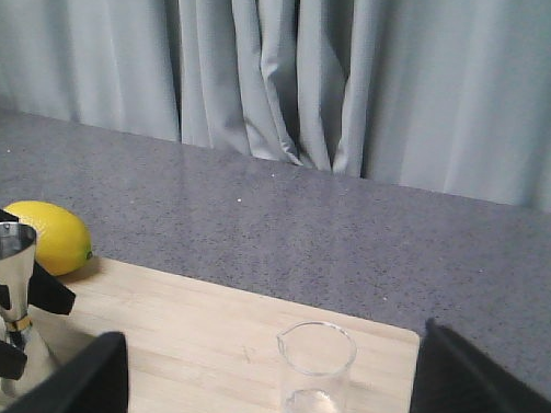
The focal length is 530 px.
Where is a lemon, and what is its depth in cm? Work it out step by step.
Pixel: (64, 243)
Opposite edges: (35, 201), (77, 268)
Size in the image = sqrt((77 - 35)^2 + (268 - 201)^2) = 79 px
Actual size: about 6.8 cm
Depth = focal length * actual size / size in the image = 530 * 6.8 / 79 = 45.6 cm
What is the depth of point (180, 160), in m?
0.770
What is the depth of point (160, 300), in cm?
46.2
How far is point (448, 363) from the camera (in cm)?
10.1
